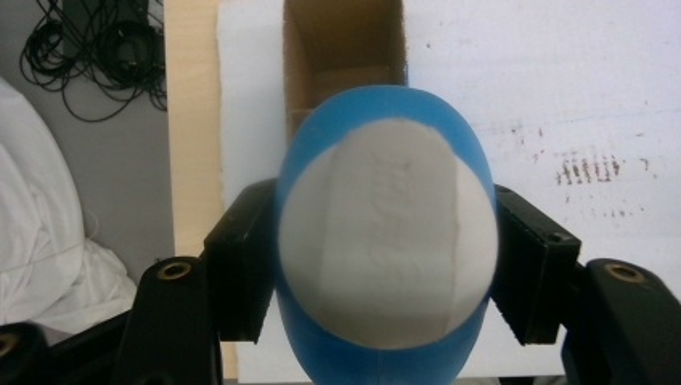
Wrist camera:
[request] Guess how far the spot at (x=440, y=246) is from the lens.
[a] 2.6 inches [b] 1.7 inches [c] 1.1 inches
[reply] a
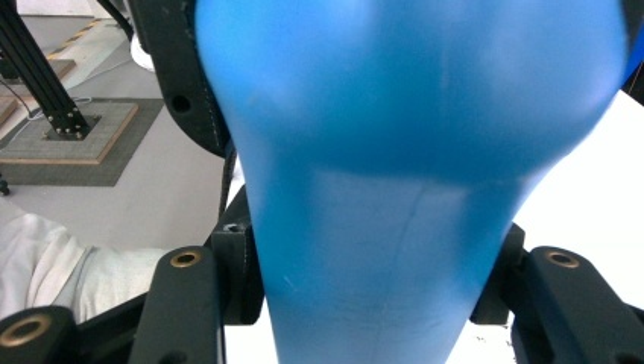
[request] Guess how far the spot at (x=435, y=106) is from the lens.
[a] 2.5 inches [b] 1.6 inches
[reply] b
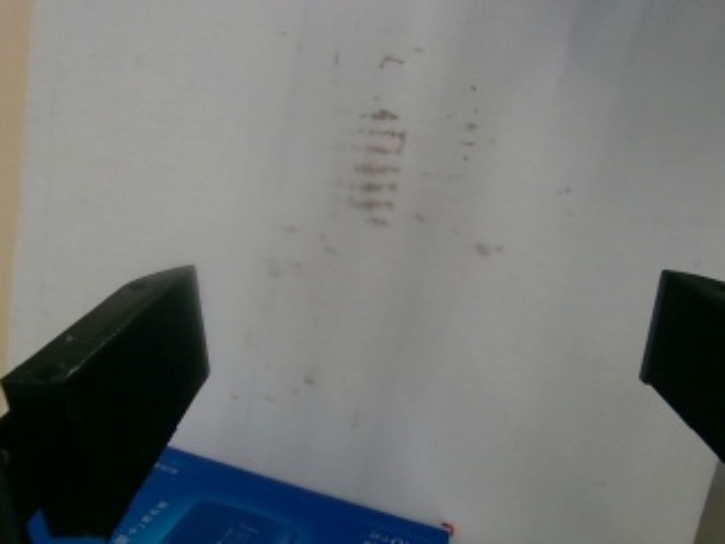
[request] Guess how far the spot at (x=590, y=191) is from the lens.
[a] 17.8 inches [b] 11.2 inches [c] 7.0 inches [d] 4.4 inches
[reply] b
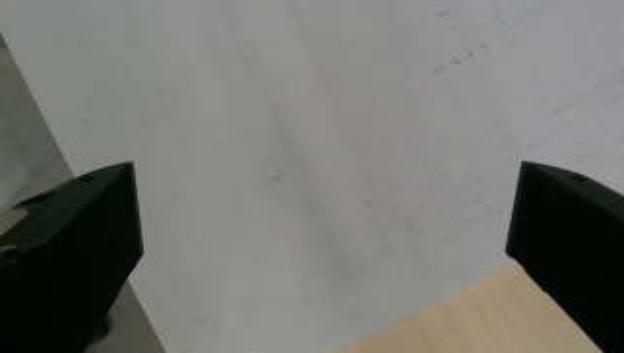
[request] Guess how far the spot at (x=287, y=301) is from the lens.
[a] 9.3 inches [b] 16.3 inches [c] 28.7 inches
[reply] a
